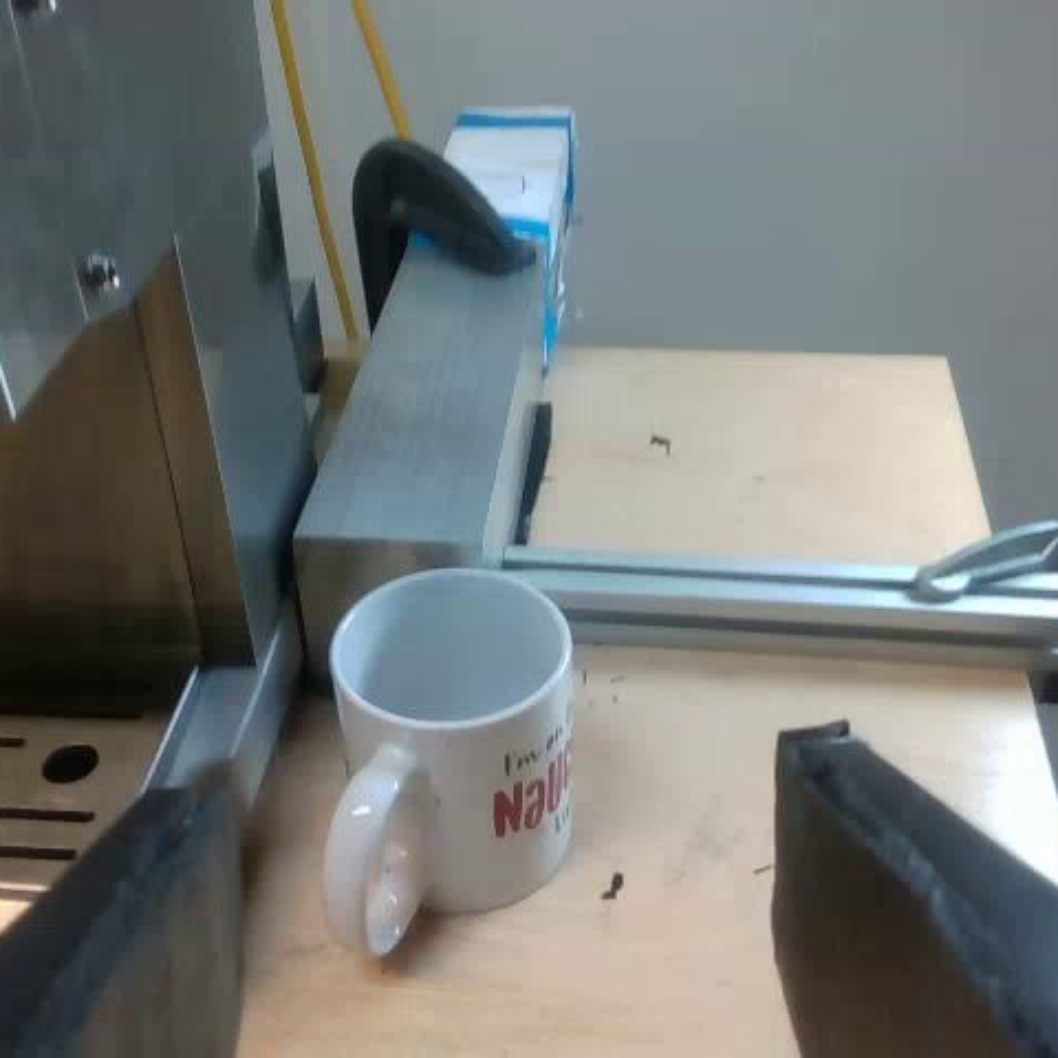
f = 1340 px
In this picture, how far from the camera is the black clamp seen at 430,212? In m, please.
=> About 0.716m.
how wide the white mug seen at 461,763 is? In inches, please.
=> About 2.9in.
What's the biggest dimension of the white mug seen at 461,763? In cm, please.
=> About 12.0cm.
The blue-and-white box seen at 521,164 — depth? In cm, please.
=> About 80.2cm.
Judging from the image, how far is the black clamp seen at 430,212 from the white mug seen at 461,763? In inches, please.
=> About 15.0in.
